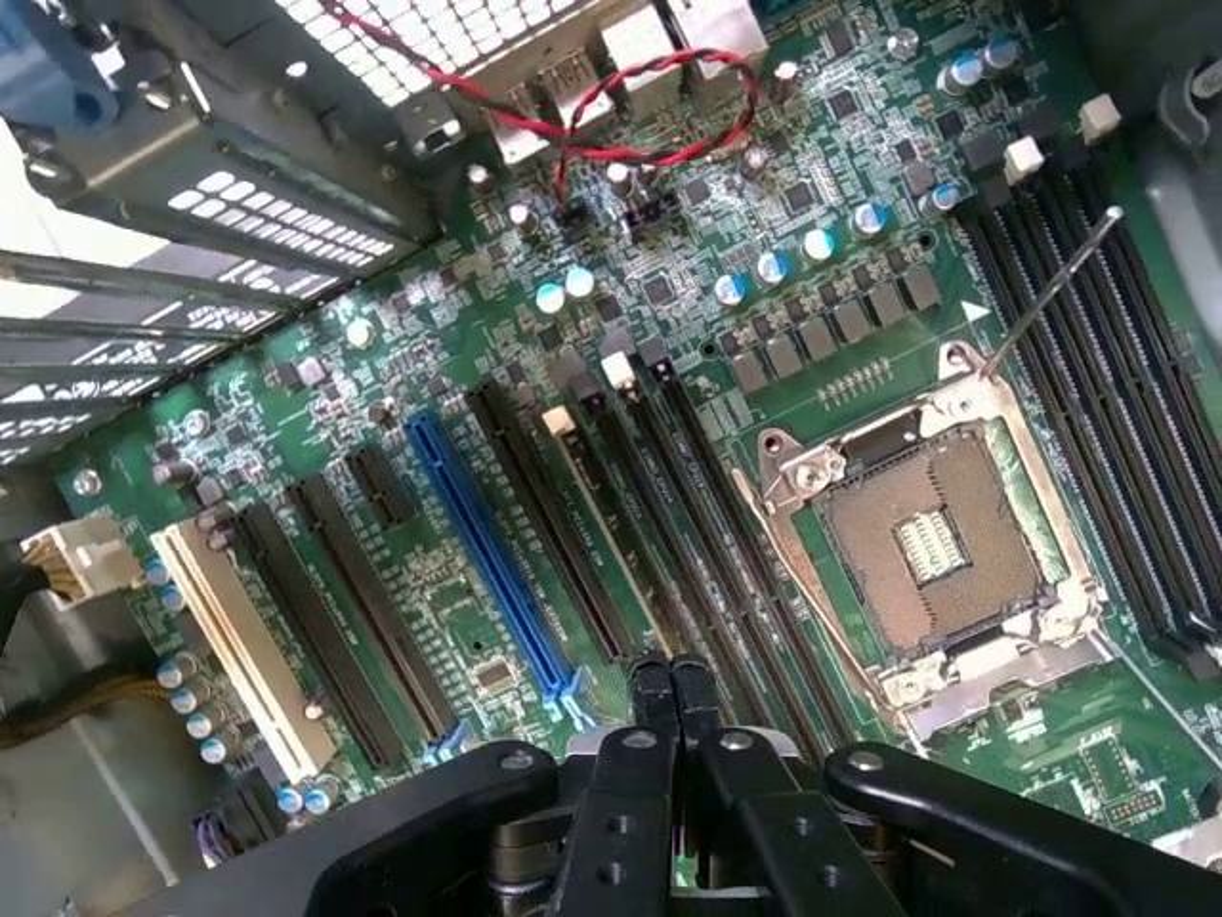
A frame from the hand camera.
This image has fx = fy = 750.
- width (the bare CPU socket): 0.049 metres.
